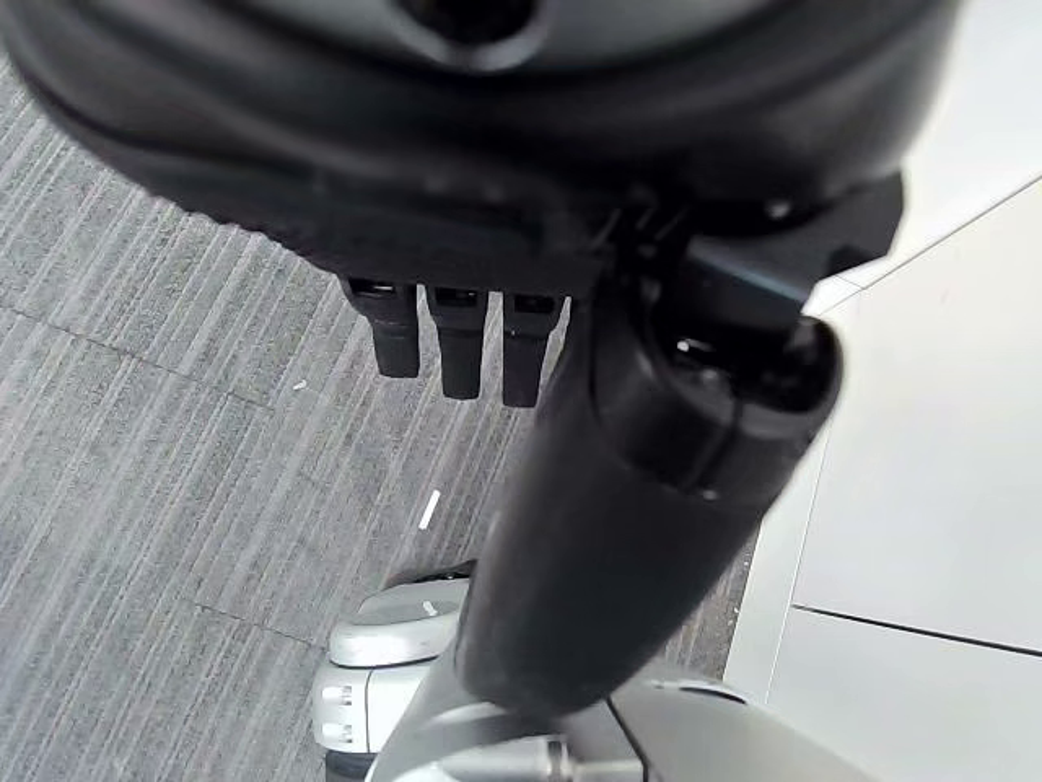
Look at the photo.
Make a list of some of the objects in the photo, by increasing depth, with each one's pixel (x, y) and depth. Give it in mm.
- white cabinet: [899, 706]; 391 mm
- white cabinet: [927, 512]; 440 mm

